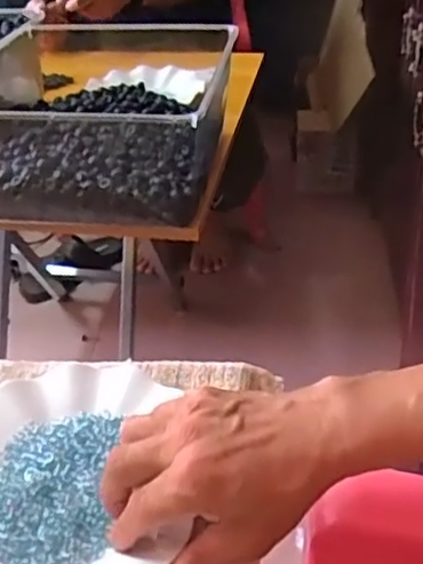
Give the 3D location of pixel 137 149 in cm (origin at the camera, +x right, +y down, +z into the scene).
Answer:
(-8.2, -14.8, 75.8)

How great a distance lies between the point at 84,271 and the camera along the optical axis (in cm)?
142.1

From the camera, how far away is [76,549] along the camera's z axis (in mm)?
437

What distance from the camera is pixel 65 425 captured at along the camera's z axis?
0.506 meters

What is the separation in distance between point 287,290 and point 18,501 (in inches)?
59.85

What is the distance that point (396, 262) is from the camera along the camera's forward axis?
6.094ft

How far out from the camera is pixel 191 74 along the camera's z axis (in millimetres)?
1059

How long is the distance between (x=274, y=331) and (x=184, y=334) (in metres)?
0.254

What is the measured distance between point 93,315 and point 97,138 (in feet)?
2.515

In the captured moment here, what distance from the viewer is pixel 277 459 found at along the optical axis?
394 mm

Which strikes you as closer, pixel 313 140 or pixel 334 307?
pixel 313 140

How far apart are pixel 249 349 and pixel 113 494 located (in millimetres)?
1575

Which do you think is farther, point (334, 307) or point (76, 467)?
point (334, 307)

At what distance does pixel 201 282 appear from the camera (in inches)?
76.35

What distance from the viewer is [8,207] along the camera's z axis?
0.760 m

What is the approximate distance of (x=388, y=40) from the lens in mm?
1391

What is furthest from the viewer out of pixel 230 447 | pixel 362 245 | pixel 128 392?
pixel 362 245

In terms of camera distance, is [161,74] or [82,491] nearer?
[82,491]

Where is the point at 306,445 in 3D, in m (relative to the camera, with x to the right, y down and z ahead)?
(0.053, 0.089, 0.401)

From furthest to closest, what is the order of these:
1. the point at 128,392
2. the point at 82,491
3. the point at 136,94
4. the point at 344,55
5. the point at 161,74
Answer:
the point at 344,55 → the point at 161,74 → the point at 136,94 → the point at 128,392 → the point at 82,491

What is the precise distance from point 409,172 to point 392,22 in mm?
444

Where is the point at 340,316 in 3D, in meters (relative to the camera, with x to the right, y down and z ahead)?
(0.356, 0.089, 1.942)

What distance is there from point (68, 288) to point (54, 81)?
19.83 inches
